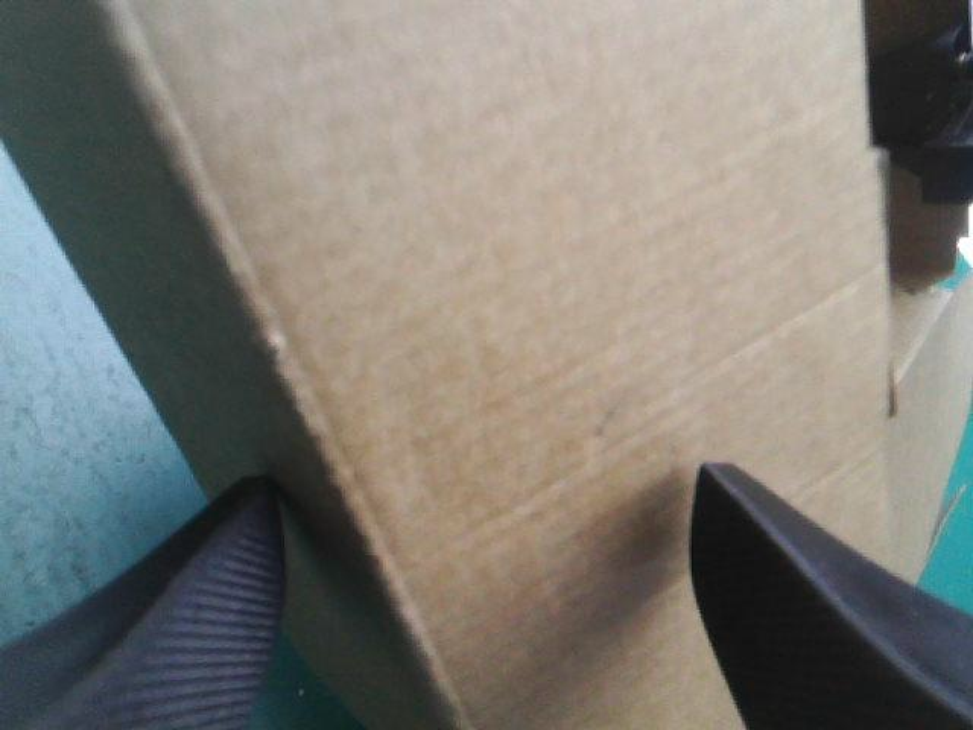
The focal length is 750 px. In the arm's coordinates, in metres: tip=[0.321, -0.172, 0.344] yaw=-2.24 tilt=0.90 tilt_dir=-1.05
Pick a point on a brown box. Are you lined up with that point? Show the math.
Brown box: at (532, 274)
Going straight down, the gripper lands at: (490, 525)
Error right in the image ~ -0.008 m, after correcting for the viewing angle (in raw pixels, the point is right of the landing spot)
Error up in the image ~ 0.027 m
Image right, in the arm's axes = (cos(yaw), sin(yaw)) = (cos(-2.24), sin(-2.24)) = (-0.620, -0.784)
Image up, in the arm's axes = (-sin(yaw), cos(yaw)) = (0.784, -0.620)
Move = error right * image right + error up * image up = -0.008 * (-0.620, -0.784) + 0.027 * (0.784, -0.620) = (0.026, -0.010) m
Goal = tip + move = (0.321, -0.172) + (0.026, -0.010) = (0.347, -0.182) m
Length of the move = sqrt(0.026**2 + (-0.010)**2) = 0.028 m
Lined up (within 0.02 m)? 0.028 >= 0.02, so no
